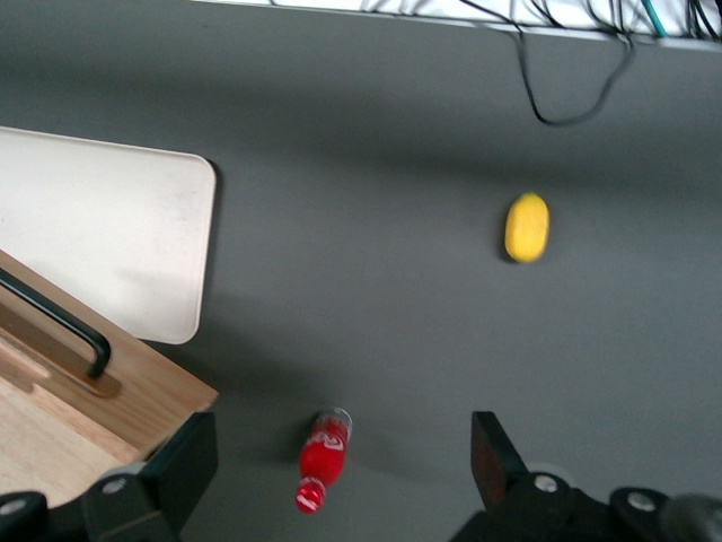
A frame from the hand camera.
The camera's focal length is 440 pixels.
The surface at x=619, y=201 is 0 cm above the table.
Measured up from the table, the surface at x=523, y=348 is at 0 cm.
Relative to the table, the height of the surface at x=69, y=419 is 32 cm.
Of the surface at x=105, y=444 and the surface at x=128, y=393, the surface at x=128, y=393 is lower.
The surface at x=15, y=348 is 30 cm above the table.
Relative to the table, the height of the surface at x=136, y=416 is 29 cm.
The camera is 61 cm above the table.
